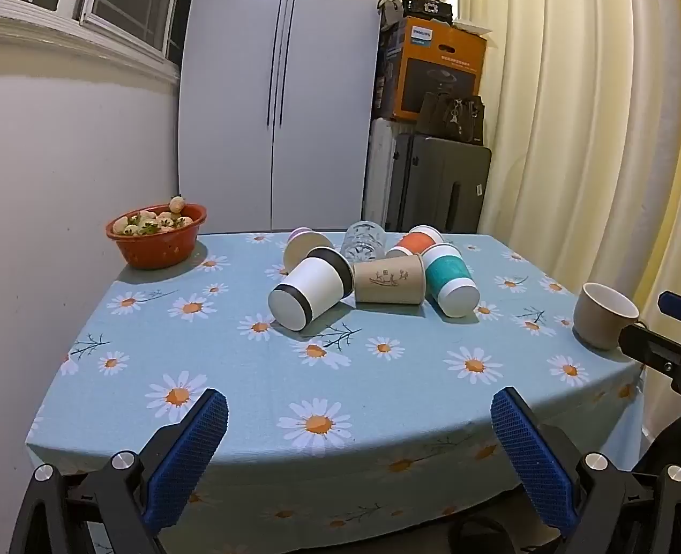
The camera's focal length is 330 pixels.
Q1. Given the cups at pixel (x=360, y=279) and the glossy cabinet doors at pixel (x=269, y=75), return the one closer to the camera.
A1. cups

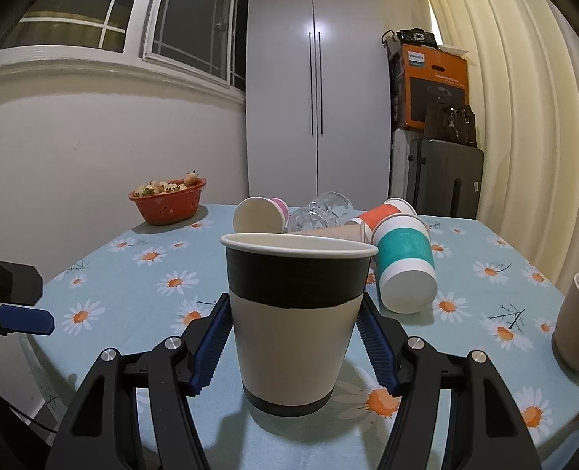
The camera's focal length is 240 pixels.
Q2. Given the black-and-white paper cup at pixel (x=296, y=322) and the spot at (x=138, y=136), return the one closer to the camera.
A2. black-and-white paper cup at pixel (x=296, y=322)

